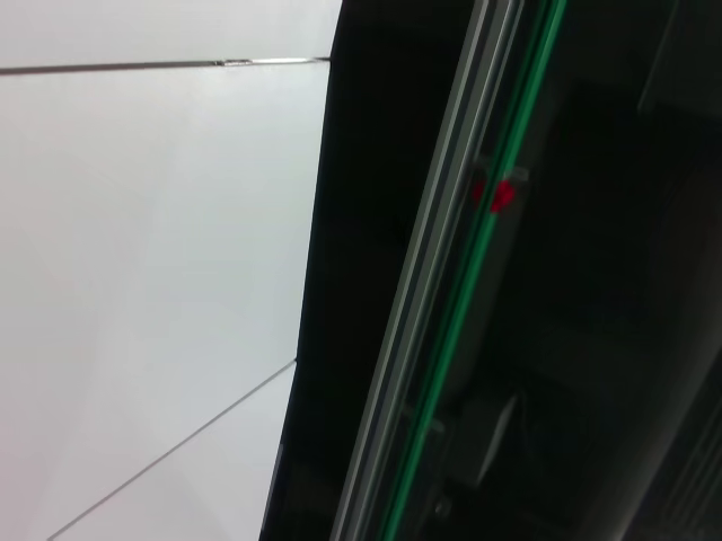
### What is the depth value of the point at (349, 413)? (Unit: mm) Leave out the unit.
2547

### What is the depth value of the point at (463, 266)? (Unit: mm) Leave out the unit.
2160

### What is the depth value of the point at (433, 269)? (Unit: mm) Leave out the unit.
2148

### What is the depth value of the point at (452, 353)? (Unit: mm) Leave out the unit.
2326

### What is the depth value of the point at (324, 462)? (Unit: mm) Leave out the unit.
2687

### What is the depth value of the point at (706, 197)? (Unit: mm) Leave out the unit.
1914

